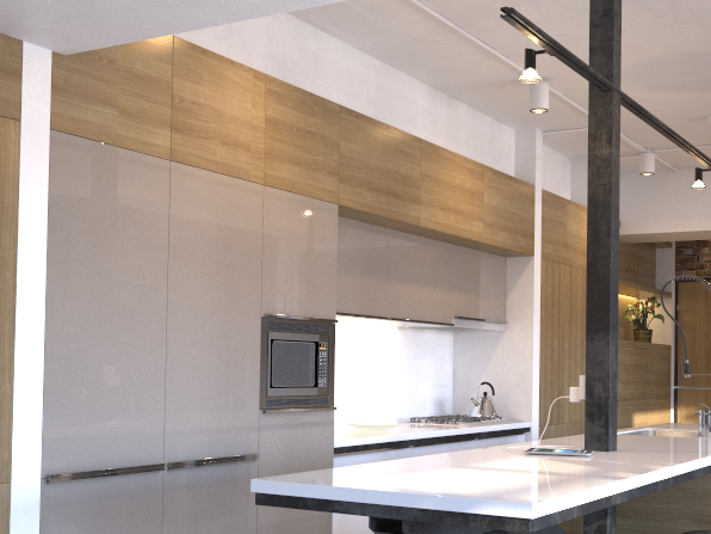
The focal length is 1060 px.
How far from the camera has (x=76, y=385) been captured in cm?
360

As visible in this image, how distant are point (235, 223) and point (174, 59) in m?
0.71

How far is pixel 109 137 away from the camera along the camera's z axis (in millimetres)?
3786

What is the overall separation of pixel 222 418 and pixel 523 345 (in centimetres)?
338

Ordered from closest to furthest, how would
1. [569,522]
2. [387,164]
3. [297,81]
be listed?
[569,522] → [297,81] → [387,164]

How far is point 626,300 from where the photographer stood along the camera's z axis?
1005 centimetres

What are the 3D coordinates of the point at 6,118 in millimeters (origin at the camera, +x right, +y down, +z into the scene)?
(-1109, -468, 3397)

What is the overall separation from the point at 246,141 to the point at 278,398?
1.11 m

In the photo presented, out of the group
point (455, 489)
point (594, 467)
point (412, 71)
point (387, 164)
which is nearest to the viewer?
point (455, 489)

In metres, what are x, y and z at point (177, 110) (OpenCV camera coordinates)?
(-0.69, -0.60, 4.11)

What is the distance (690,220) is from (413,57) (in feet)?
12.5

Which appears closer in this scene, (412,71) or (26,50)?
(26,50)

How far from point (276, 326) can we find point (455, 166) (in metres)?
2.00

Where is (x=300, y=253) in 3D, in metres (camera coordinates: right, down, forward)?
(-0.25, -0.06, 4.79)

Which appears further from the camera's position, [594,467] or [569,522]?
[569,522]

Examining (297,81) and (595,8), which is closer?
(595,8)

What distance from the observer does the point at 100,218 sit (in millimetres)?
3732

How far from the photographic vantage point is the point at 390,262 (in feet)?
19.4

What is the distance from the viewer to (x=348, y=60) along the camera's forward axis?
5.51 m

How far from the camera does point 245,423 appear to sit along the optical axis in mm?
4397

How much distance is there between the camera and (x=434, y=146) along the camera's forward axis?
19.6 feet

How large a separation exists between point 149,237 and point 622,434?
2783 mm

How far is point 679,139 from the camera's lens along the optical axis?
5045 millimetres
